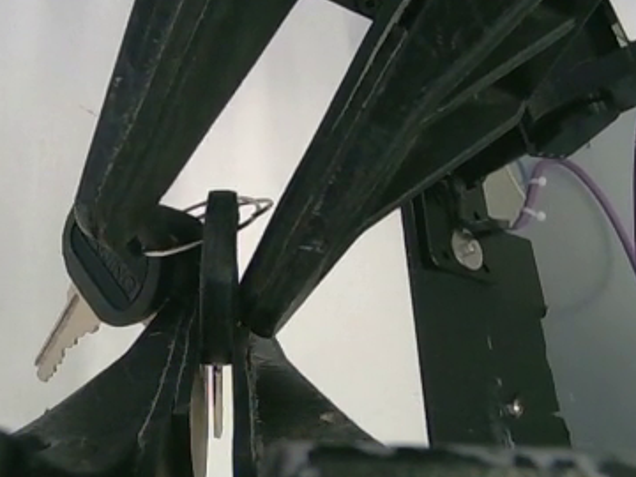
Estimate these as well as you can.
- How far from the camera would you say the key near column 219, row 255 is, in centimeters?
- Approx. 12.2 cm.
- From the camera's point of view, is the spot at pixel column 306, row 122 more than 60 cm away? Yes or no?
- No.
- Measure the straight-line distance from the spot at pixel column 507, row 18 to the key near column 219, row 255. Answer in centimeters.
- Approx. 6.0 cm.
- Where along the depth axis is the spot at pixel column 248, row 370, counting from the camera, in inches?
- Approx. 4.0 in.
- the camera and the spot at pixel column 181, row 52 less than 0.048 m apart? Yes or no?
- No.
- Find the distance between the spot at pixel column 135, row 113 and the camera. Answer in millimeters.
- Approx. 98 mm.
